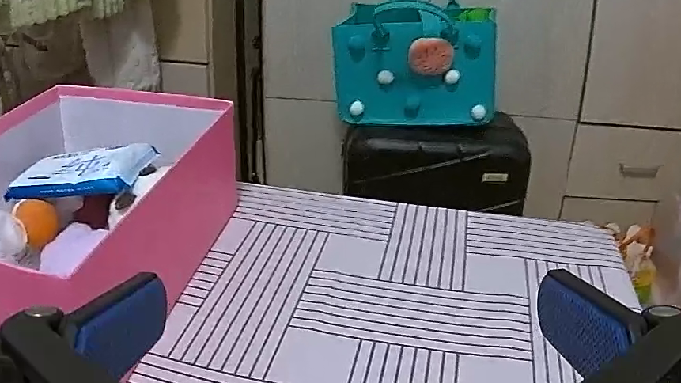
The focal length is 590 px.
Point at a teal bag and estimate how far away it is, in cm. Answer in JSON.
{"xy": [412, 72], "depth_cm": 106.1}
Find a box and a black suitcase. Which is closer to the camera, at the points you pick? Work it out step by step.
Box: at (155, 206), depth ~ 38.3 cm
Black suitcase: at (436, 163), depth ~ 106.9 cm
Comparison: 38.3 < 106.9
Answer: box
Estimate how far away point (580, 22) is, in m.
1.155
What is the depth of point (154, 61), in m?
1.394
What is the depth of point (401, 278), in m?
0.483
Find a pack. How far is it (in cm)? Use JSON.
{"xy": [84, 172], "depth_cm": 46.4}
